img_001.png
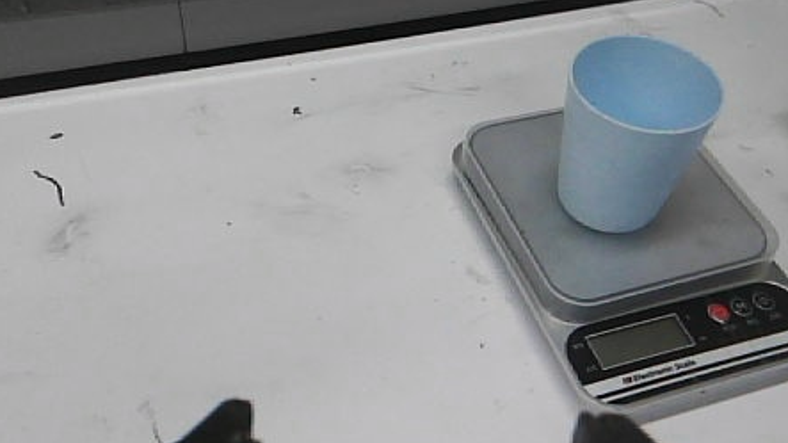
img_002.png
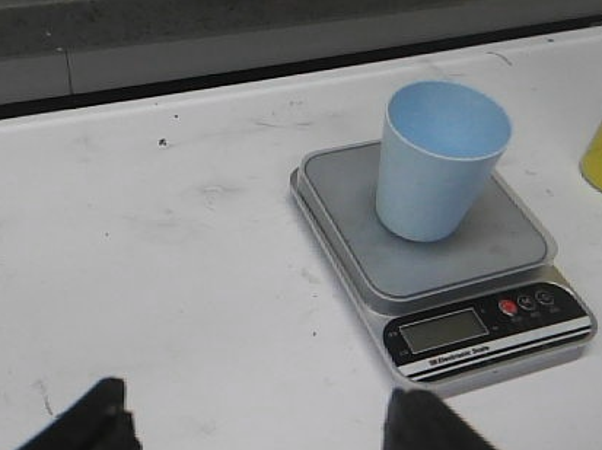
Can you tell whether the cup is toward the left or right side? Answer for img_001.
right

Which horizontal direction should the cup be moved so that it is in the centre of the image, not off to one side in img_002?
left

